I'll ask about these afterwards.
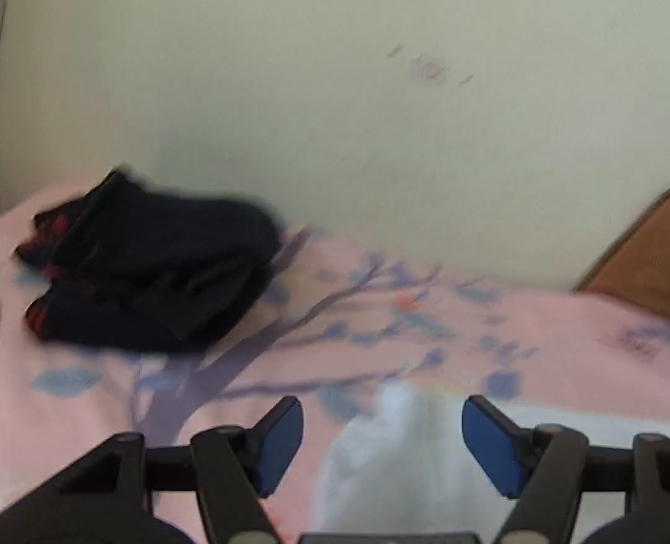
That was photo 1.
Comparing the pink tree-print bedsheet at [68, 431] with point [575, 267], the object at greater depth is point [575, 267].
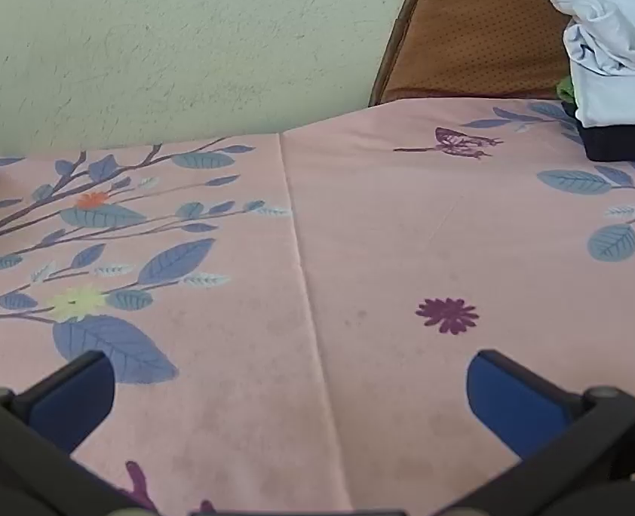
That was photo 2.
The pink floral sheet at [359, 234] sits 291 mm from the camera.
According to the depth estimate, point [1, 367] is 211 mm from the camera.
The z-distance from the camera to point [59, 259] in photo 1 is 316 mm.
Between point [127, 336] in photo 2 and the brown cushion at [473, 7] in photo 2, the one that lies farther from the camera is the brown cushion at [473, 7] in photo 2.
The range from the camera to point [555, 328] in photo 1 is 443 mm.
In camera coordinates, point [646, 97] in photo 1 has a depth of 415 mm.
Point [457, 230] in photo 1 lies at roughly 505 mm from the camera.
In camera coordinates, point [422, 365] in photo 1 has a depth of 341 mm.
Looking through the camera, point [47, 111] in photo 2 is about 420 mm away.
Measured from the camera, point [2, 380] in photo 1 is 216 mm away.
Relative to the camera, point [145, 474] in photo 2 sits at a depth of 169 mm.
